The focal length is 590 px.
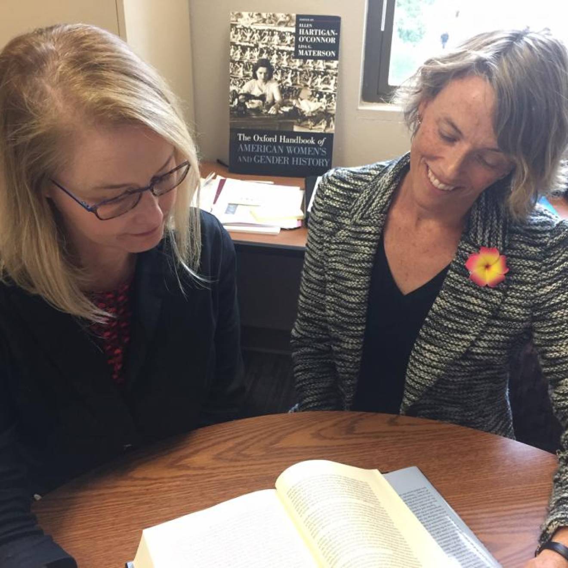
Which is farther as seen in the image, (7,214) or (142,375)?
(142,375)

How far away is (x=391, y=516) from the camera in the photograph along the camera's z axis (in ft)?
2.72

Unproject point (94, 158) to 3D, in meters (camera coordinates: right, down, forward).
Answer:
(-0.26, -0.17, 0.79)

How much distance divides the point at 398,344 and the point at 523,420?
0.65 metres

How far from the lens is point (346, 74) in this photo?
1.93 meters

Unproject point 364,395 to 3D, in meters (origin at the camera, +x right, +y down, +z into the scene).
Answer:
(0.18, 0.25, 1.33)

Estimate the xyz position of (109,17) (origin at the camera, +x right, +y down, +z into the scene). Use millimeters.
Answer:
(-442, -675, 1486)

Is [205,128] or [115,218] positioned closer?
[115,218]

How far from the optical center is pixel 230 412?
4.14ft

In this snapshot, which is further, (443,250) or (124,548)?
(443,250)

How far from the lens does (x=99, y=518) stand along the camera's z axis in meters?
0.85

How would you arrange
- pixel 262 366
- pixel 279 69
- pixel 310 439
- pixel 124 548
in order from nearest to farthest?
1. pixel 124 548
2. pixel 310 439
3. pixel 279 69
4. pixel 262 366

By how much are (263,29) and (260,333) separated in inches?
47.0

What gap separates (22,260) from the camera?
868mm

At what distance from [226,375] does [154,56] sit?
3.27 feet

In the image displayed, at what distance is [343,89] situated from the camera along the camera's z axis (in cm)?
196

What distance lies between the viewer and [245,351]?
249 centimetres

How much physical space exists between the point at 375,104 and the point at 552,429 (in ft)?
3.83

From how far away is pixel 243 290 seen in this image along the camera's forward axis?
2424mm

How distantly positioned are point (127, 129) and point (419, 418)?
0.69 metres

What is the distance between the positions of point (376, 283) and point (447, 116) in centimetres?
36

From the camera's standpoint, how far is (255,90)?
6.28 ft

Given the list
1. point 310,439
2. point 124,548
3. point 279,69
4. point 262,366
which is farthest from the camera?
point 262,366
